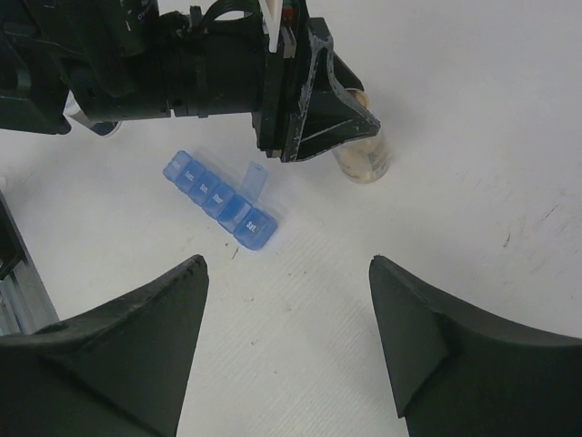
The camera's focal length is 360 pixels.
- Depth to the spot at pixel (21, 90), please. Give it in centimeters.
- Depth: 18.6 centimeters.
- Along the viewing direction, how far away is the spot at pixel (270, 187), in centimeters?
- I'd say 40.5 centimeters.
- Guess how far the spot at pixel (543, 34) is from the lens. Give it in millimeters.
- Close to 345 millimeters.
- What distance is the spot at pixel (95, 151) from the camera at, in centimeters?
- 54.4 centimeters or so.
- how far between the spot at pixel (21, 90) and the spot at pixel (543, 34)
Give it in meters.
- 0.437 meters
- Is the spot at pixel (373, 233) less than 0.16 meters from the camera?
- No
